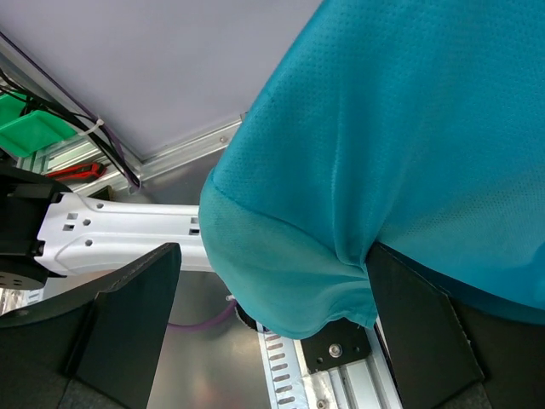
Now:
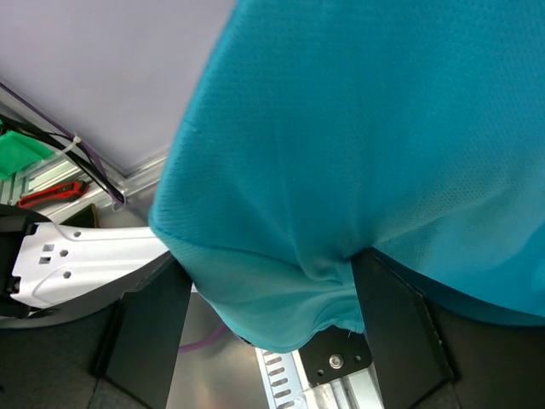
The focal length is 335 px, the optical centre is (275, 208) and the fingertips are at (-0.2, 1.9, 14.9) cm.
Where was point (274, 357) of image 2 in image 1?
[276, 343]
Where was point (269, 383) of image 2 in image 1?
[269, 367]
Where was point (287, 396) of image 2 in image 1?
[286, 380]
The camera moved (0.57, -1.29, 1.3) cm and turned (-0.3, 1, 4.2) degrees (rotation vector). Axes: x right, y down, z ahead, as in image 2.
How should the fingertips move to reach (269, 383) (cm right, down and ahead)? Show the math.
Match in image 1: (269, 367)
Lens distortion: small
Corrected for the turn = (269, 367) rotated by (0.3, -1, -4.2) degrees = (275, 365)
Parallax in y = 365 - 383 = -18 px
Pixels from centre = 365 - 208 = 157 px
Depth = (focal length * move down - pixels from centre * move ahead) / parallax = (335 * (-1.29) - 157 * 1.3) / (-18) = (-432.15 - 204.1) / (-18) = -636.25 / (-18) = 35.3 cm
Right of the camera: about -0.7 cm
Down from the camera: about 18.7 cm
From the fingertips = (right, down, depth) - fingertips = (-0.7, 18.7, 35.3) - (-0.2, 1.9, 14.9) = (-0.5, 16.8, 20.4) cm
Would the fingertips close on that exact spot? no
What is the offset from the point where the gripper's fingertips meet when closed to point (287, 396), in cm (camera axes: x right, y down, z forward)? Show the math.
Match in image 1: (286, 380)
Lens distortion: small
Corrected for the turn = (286, 380) rotated by (0.3, -1, -4.2) degrees = (293, 377)
Parallax in y = 377 - 396 = -19 px
Pixels from centre = 377 - 208 = 169 px
Depth = (focal length * move down - pixels from centre * move ahead) / parallax = (335 * (-1.29) - 169 * 1.3) / (-19) = (-432.15 - 219.7) / (-19) = -651.85 / (-19) = 34.3 cm
Right of the camera: about 1.2 cm
Down from the camera: about 19.5 cm
From the fingertips = (right, down, depth) - fingertips = (1.2, 19.5, 34.3) - (-0.2, 1.9, 14.9) = (1.4, 17.6, 19.4) cm
Would the fingertips close on that exact spot? no
